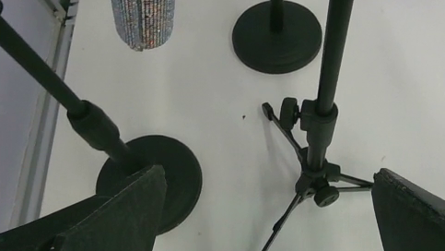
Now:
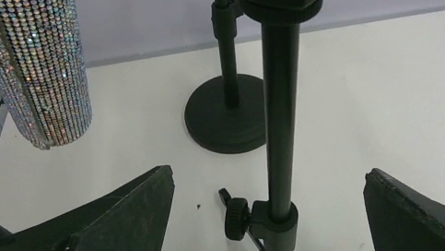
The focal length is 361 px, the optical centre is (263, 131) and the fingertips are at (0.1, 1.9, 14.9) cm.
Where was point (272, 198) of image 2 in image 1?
[320, 97]
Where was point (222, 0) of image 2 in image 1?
out of view
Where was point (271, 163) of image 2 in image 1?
[325, 65]
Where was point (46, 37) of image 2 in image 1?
out of view
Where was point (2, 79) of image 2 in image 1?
out of view
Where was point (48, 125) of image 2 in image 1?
[146, 30]
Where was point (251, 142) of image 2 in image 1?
[292, 64]
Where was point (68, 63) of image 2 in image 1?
out of view
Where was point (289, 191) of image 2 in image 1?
[334, 93]
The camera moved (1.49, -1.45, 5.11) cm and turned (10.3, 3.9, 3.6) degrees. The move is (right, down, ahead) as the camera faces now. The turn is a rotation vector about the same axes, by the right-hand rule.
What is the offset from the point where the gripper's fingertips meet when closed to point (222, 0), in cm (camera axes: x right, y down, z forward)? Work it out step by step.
In image 1: out of view, so can't triangulate
Depth by eye ≈ 30.7 cm
Right of the camera = (x - centre x) · depth / focal length = (222 - 263) · 30.7 / 361 = -3.5 cm
Down from the camera = (y - centre y) · depth / focal length = (0 - 131) · 30.7 / 361 = -11.1 cm
From the fingertips = (right, down, depth) - fingertips = (-3.5, -11.1, 30.7) - (0.1, 1.9, 14.9) = (-3.6, -13.0, 15.8) cm
Between the fingers? no
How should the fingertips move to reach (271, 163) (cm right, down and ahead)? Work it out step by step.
In image 1: (325, 65)
Lens distortion: small
Without the rotation = (325, 65) rotated by (-10.3, -3.9, -3.6) degrees = (297, 128)
Disparity in y = 128 - 163 = -35 px
Pixels from centre = 128 - 131 = -3 px
Depth = (focal length · move down - pixels from centre · move ahead) / disparity = (361 · (-1.45) - (-3) · 5.11) / (-35) = (-523.45 - (-15.33)) / (-35) = -508.12 / (-35) = 14.5 cm
Right of the camera = (x - centre x) · depth / focal length = (271 - 263) · 14.5 / 361 = 0.3 cm
Down from the camera = (y - centre y) · depth / focal length = (163 - 131) · 14.5 / 361 = 1.3 cm
From the fingertips = (right, down, depth) - fingertips = (0.3, 1.3, 14.5) - (0.1, 1.9, 14.9) = (0.2, -0.6, -0.4) cm
Between the fingers? yes
